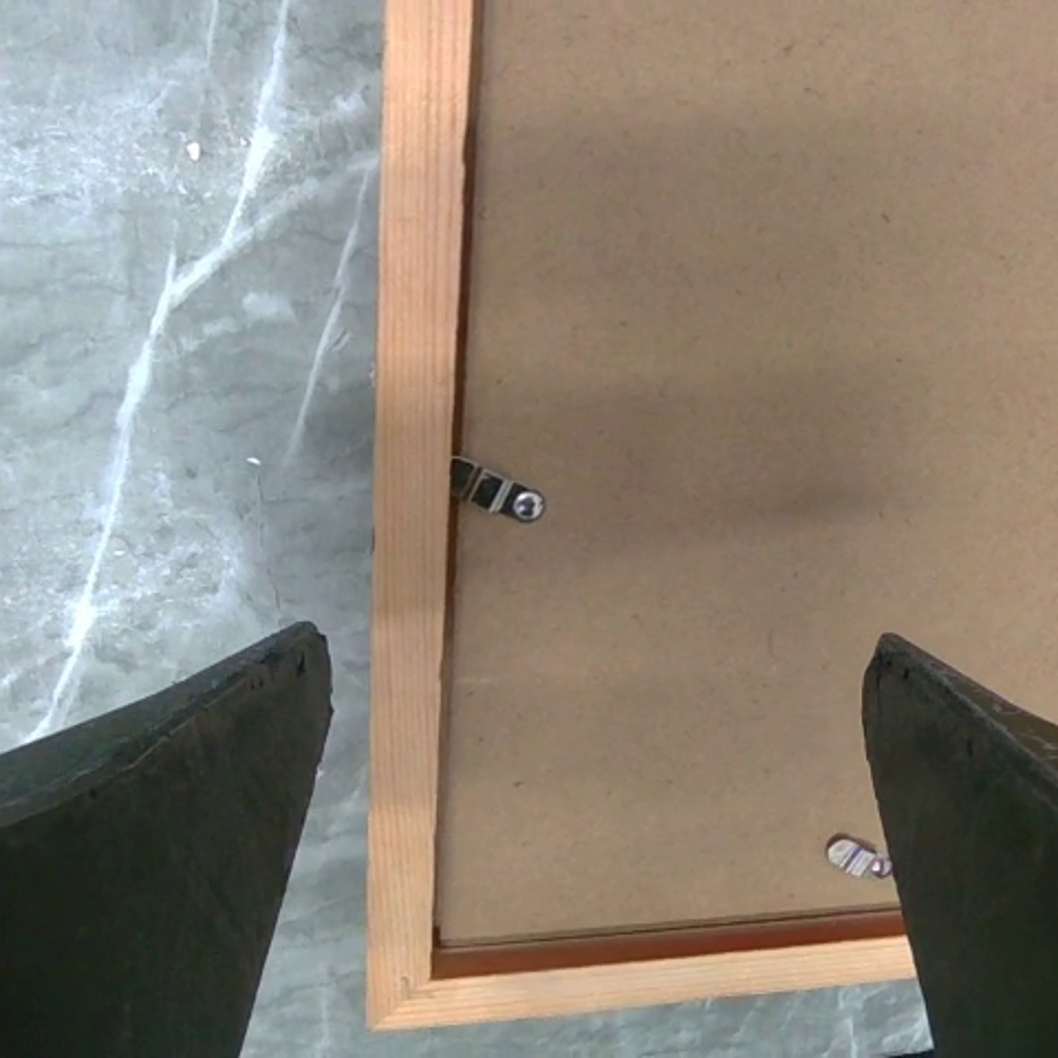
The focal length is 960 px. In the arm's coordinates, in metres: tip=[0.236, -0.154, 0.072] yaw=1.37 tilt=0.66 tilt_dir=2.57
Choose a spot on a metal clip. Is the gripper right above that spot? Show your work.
Metal clip: at (483, 486)
Spot straight below the gripper: (529, 536)
Gap right in the picture ≈ -0.010 m
Gap up in the picture ≈ 0.012 m
Picture right, in the arm's axes = (cos(yaw), sin(yaw)) = (cos(1.37), sin(1.37)) = (0.199, 0.980)
Picture up, in the arm's axes = (-sin(yaw), cos(yaw)) = (-0.980, 0.199)
Move = gap right × picture right + gap up × picture up = -0.010 × (0.199, 0.980) + 0.012 × (-0.980, 0.199) = (-0.014, -0.007) m
New position = tip + move = (0.236, -0.154) + (-0.014, -0.007) = (0.222, -0.161) m
Length of the move = √((-0.014)² + (-0.007)²) = 0.016 m
Lined up (within 0.02 m)? 0.016 < 0.02, so yes
